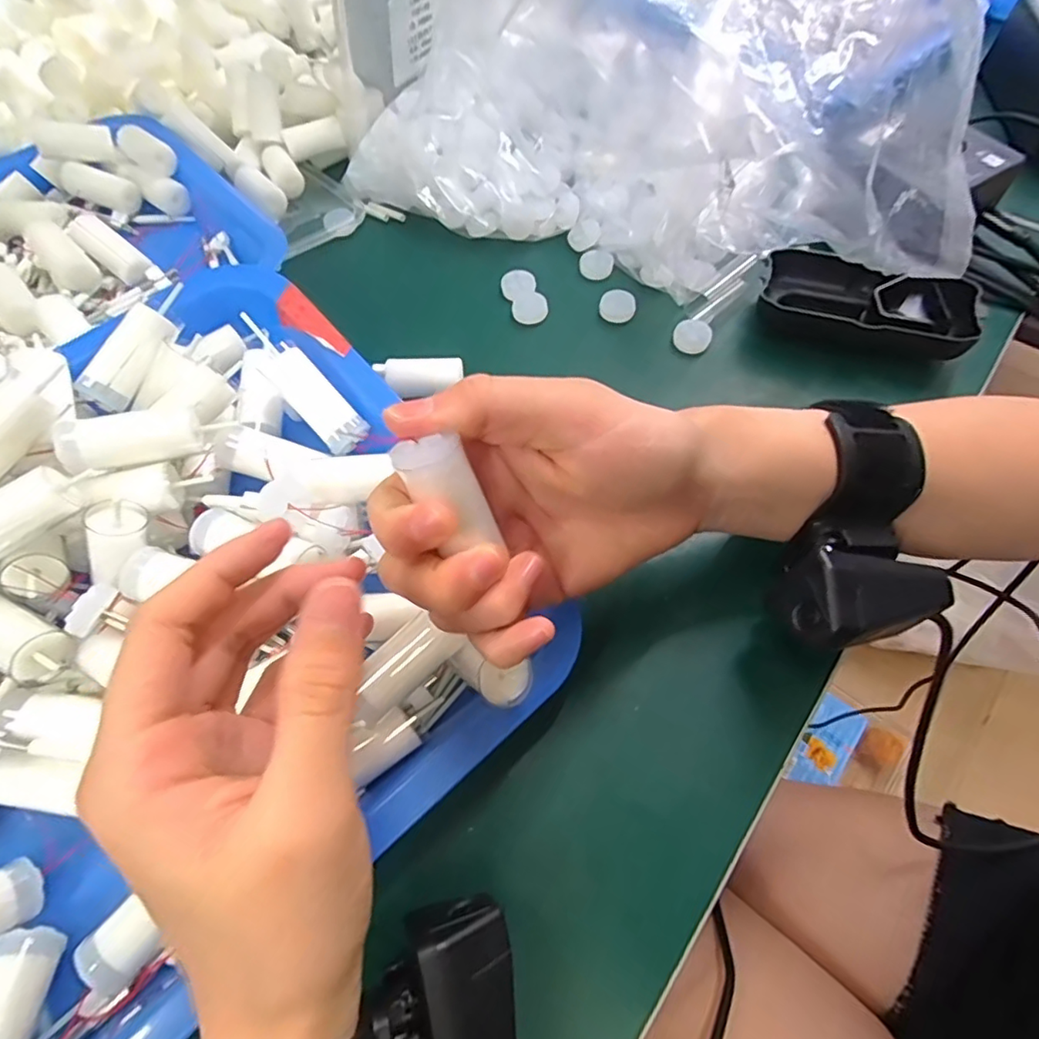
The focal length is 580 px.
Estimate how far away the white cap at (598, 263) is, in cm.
37.0
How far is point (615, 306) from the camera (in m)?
0.342
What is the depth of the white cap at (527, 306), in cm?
35.1
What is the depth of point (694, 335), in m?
0.332
